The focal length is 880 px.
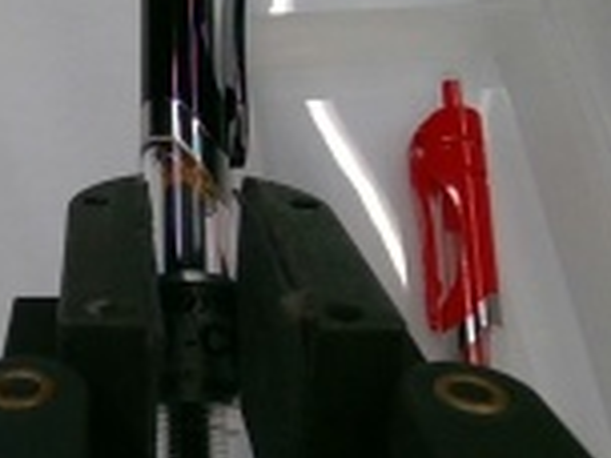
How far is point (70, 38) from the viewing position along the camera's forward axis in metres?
0.201

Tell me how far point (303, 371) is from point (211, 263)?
0.026 m

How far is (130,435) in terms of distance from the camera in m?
0.073

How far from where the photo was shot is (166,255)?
0.095 metres

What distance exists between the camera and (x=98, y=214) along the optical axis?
0.091m

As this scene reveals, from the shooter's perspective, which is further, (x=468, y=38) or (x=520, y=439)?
(x=468, y=38)

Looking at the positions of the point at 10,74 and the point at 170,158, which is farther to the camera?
the point at 10,74

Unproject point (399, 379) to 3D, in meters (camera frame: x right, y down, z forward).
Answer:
(0.007, 0.012, 0.074)

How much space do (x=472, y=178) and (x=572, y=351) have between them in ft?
0.136

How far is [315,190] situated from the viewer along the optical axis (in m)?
0.201

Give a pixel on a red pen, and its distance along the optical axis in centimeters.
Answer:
[456,218], 19.5 centimeters

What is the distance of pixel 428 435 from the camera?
67mm

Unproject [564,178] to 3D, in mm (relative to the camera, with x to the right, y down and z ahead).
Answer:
(56, -12, 214)

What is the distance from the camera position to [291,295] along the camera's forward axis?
78 mm

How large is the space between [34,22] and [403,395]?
16.0 cm

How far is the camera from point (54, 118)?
192 millimetres

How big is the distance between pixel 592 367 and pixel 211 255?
0.127 m

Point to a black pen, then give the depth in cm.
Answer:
(190, 6), 10.1 cm
